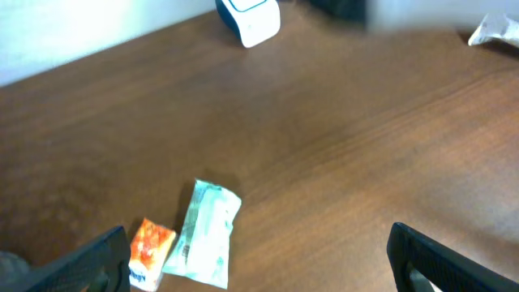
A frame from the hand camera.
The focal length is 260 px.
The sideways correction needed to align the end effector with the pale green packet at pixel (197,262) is 0.076 m left.
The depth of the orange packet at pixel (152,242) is 0.332 m.
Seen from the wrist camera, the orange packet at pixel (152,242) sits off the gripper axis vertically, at 0.182 m down.
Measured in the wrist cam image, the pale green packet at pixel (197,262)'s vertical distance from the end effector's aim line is 0.195 m down.
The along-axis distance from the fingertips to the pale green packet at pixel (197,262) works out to 0.154 m.
